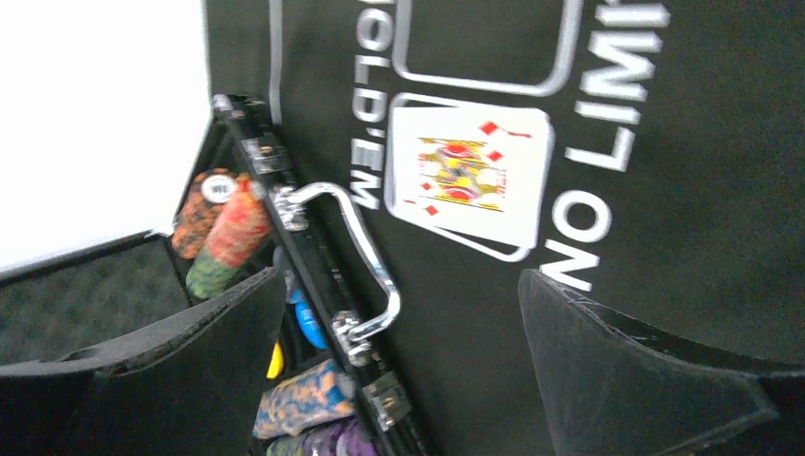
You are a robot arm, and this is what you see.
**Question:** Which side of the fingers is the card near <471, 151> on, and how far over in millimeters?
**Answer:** 35mm to the right.

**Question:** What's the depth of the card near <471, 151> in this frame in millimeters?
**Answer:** About 203mm.

